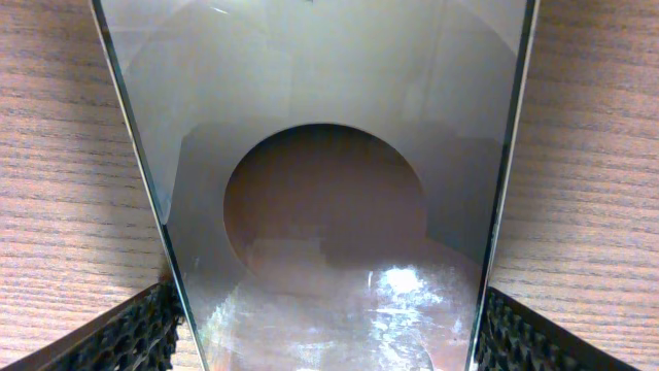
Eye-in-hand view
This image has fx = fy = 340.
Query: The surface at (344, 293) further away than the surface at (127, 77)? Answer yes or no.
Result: Yes
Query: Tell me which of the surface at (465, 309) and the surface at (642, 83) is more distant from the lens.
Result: The surface at (465, 309) is deeper.
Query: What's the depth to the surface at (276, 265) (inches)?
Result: It's about 3.4 inches away.
